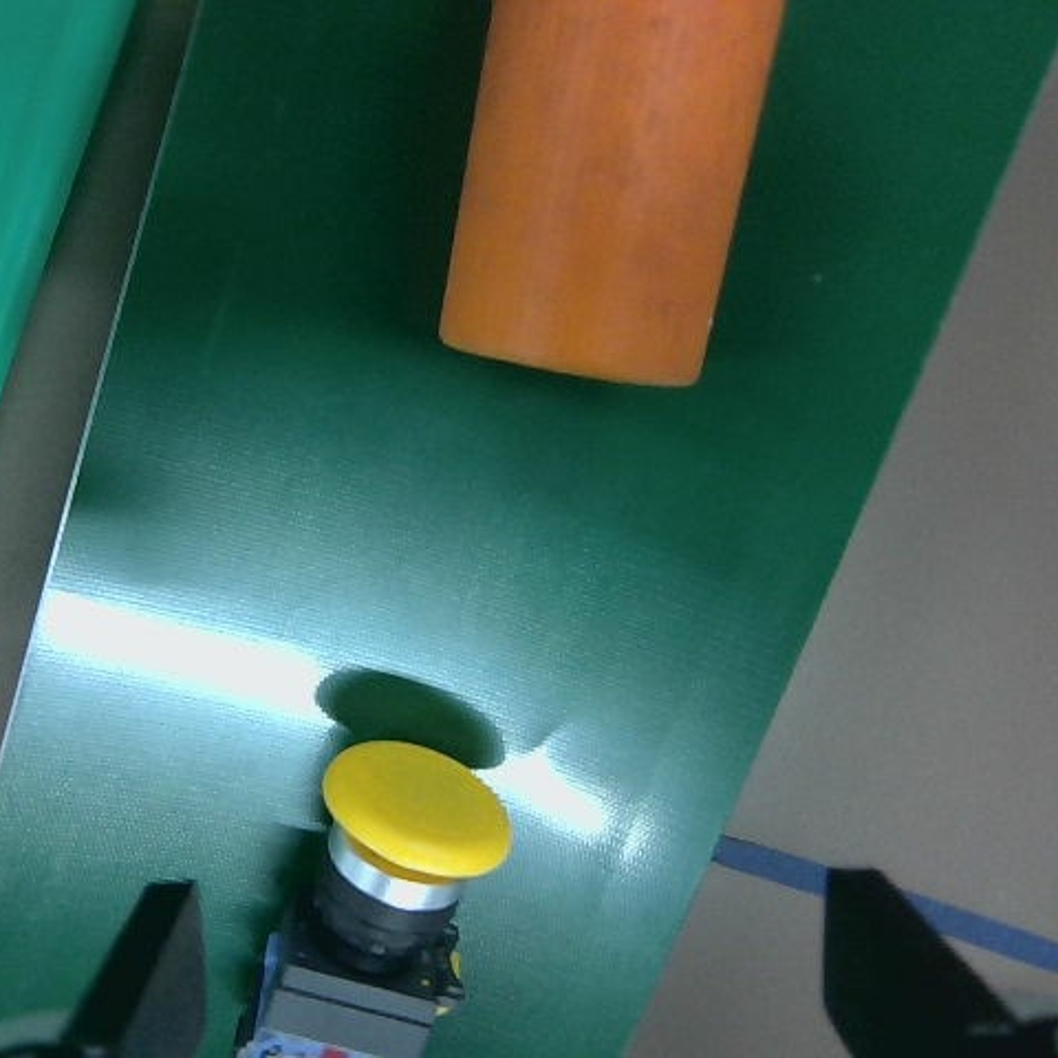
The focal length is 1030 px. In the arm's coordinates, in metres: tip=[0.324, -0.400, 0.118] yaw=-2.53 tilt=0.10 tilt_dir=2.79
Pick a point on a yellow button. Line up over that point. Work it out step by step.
Yellow button: pixel (408, 803)
Where the gripper would land: (475, 772)
Error right in the picture: about -0.013 m
Error up in the picture: about -0.002 m
Picture right, in the arm's axes = (cos(yaw), sin(yaw)) = (cos(-2.53), sin(-2.53)) = (-0.819, -0.574)
Picture up, in the arm's axes = (-sin(yaw), cos(yaw)) = (0.574, -0.819)
Move = error right * picture right + error up * picture up = -0.013 * (-0.819, -0.574) + (-0.002) * (0.574, -0.819) = (0.009, 0.009) m
New position = tip + move = (0.324, -0.400) + (0.009, 0.009) = (0.333, -0.391) m
Distance to move = sqrt(0.009^2 + 0.009^2) = 0.013 m
Lined up before the move (within 0.02 m)? 0.013 < 0.02, so yes
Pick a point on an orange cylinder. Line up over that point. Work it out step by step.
Orange cylinder: pixel (618, 109)
Where the gripper would land: (475, 772)
Error right in the picture: about 0.019 m
Error up in the picture: about 0.118 m
Picture right, in the arm's axes = (cos(yaw), sin(yaw)) = (cos(-2.53), sin(-2.53)) = (-0.819, -0.574)
Picture up, in the arm's axes = (-sin(yaw), cos(yaw)) = (0.574, -0.819)
Move = error right * picture right + error up * picture up = 0.019 * (-0.819, -0.574) + 0.118 * (0.574, -0.819) = (0.052, -0.108) m
New position = tip + move = (0.324, -0.400) + (0.052, -0.108) = (0.376, -0.508) m
Distance to move = sqrt(0.052^2 + (-0.108)^2) = 0.120 m
Lined up before the move (within 0.02 m)? 0.120 >= 0.02, so no
